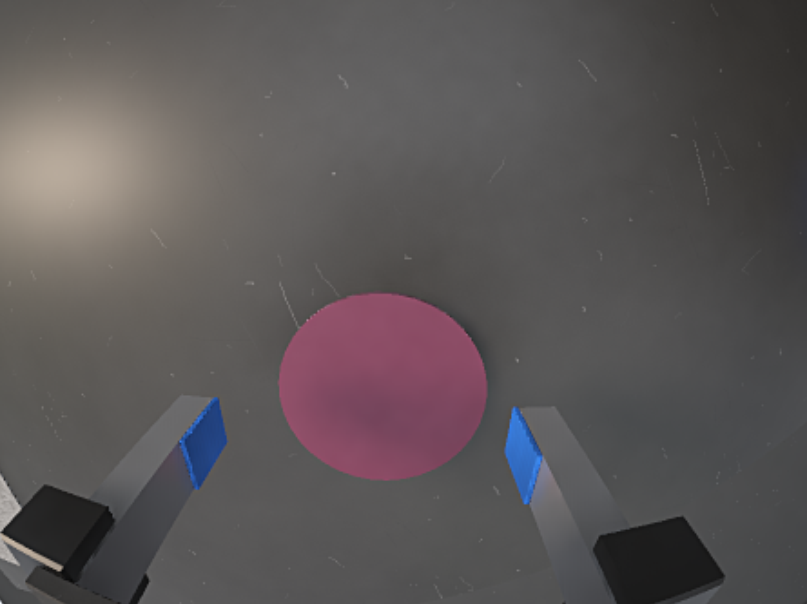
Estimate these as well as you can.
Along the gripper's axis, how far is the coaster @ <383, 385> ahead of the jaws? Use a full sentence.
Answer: In the pointing direction, the distance still to close between the jaws and the coaster @ <383, 385> is 35 mm.
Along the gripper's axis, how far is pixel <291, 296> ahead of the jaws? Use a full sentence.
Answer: In the pointing direction, the distance still to close between the jaws and pixel <291, 296> is 41 mm.
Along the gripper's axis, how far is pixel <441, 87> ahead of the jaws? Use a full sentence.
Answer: In the pointing direction, the distance still to close between the jaws and pixel <441, 87> is 43 mm.
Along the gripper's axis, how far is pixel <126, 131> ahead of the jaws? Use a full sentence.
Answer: In the pointing direction, the distance still to close between the jaws and pixel <126, 131> is 45 mm.
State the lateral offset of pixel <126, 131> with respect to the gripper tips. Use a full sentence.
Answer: Compared with the fingertips, pixel <126, 131> sits off to the side by 110 mm left.
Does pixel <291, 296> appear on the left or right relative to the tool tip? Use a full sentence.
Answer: The lateral correction needed for pixel <291, 296> is to the left.
